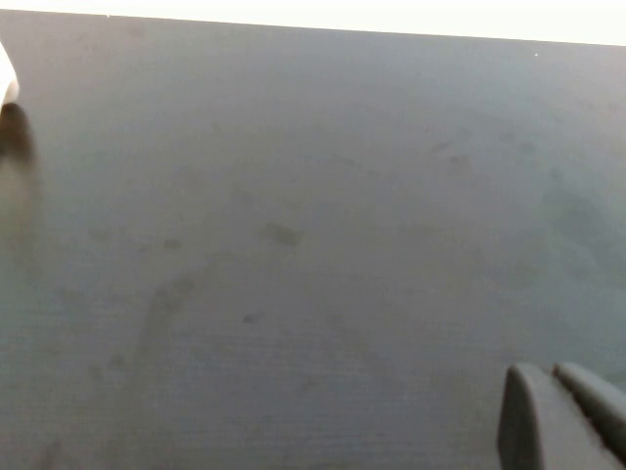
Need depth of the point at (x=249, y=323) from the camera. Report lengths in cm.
approx. 29.4 centimeters
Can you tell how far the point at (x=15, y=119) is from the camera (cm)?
approx. 39.9 centimeters
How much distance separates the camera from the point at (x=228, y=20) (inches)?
approx. 21.1 inches
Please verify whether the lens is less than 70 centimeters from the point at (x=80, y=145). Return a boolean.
true
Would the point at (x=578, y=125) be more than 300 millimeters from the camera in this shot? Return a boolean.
true
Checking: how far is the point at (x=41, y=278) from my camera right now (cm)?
approx. 30.2 centimeters
